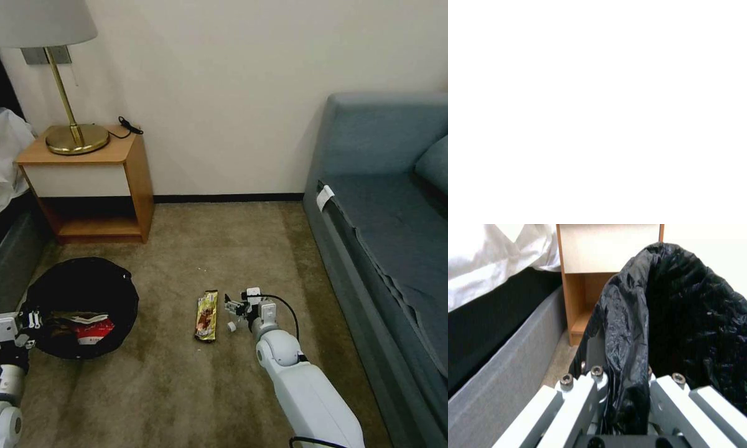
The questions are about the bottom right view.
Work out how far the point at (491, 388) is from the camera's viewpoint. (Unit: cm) 37.0
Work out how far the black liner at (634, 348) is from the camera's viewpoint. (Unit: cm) 9.8
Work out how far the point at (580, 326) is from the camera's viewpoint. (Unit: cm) 75.9
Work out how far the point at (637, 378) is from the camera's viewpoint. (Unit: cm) 8.7
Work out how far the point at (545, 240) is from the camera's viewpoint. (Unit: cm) 46.7
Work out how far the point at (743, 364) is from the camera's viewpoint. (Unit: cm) 17.9
